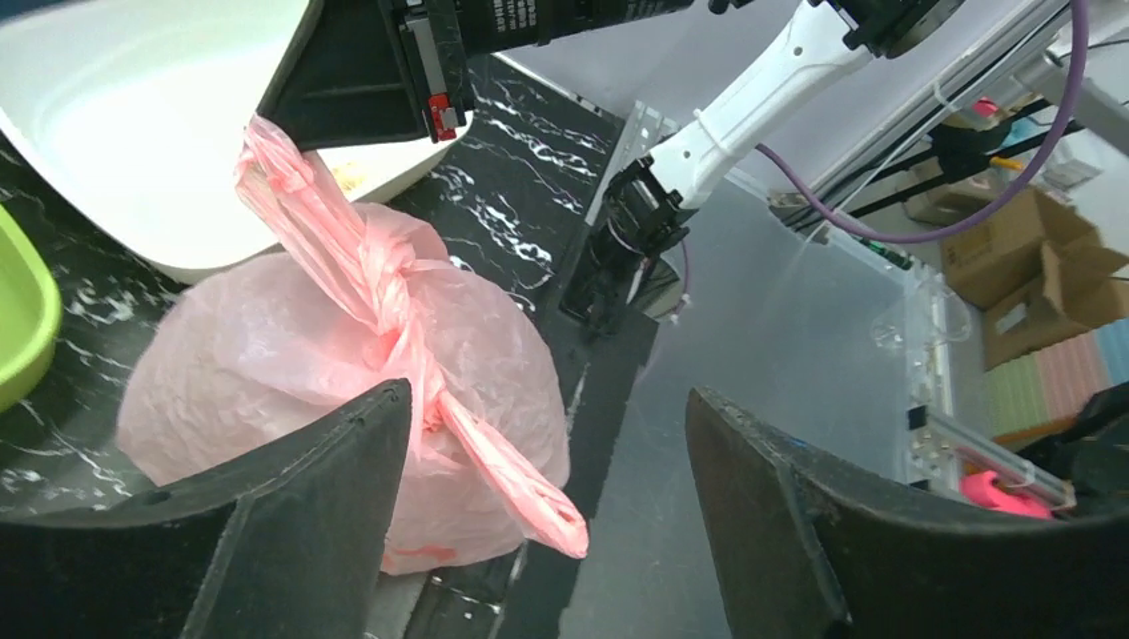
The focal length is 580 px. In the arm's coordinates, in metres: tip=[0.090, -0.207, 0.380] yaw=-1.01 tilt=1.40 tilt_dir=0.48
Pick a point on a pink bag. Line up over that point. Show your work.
Pink bag: pixel (268, 352)
Spot straight below the gripper: (366, 558)
Error right in the image ≈ -0.083 m
Error up in the image ≈ 0.069 m
Image right, in the arm's axes = (cos(yaw), sin(yaw)) = (cos(-1.01), sin(-1.01)) = (0.532, -0.847)
Image up, in the arm's axes = (-sin(yaw), cos(yaw)) = (0.847, 0.532)
Move = error right × image right + error up × image up = -0.083 × (0.532, -0.847) + 0.069 × (0.847, 0.532) = (0.014, 0.107) m
Goal = tip + move = (0.090, -0.207) + (0.014, 0.107) = (0.104, -0.100) m
Distance to move = √(0.014² + 0.107²) = 0.108 m
Lined up to begin with (within 0.02 m)? 0.108 ≥ 0.02, so no
